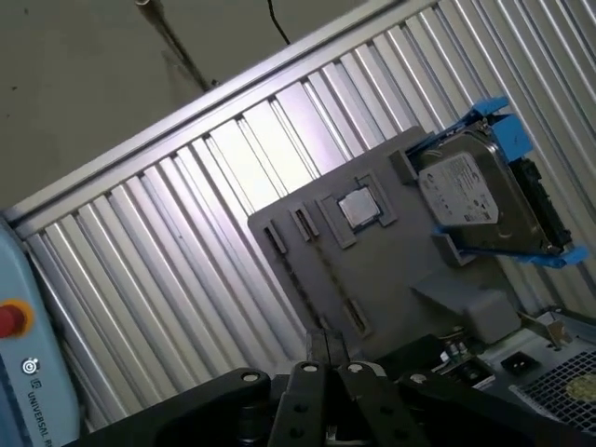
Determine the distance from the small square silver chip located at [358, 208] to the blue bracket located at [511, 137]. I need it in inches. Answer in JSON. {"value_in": 6.4}
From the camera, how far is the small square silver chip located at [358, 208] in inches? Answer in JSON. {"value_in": 14.4}
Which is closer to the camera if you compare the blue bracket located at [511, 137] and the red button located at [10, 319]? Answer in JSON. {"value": "blue bracket"}
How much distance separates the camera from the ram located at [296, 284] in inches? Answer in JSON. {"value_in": 14.8}
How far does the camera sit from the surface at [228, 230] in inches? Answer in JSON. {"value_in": 15.1}
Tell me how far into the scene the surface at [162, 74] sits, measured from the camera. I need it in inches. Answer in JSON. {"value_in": 44.7}
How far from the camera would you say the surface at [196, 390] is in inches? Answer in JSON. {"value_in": 3.9}
